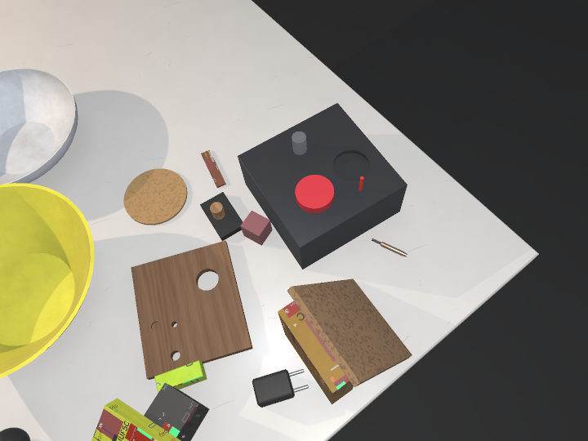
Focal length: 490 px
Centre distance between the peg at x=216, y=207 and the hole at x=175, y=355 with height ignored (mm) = 202
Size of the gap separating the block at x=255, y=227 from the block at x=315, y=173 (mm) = 4
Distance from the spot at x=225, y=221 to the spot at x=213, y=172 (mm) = 91
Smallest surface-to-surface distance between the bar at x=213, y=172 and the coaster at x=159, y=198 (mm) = 40
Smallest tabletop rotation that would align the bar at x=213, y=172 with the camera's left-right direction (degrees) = 64
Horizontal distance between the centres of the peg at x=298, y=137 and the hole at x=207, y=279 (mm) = 205
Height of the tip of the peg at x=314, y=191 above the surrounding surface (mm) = 12
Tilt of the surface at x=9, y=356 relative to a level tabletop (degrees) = 54
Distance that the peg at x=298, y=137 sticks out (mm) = 27
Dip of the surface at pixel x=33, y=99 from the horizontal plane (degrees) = 36
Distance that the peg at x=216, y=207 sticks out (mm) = 20
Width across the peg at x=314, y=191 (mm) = 49
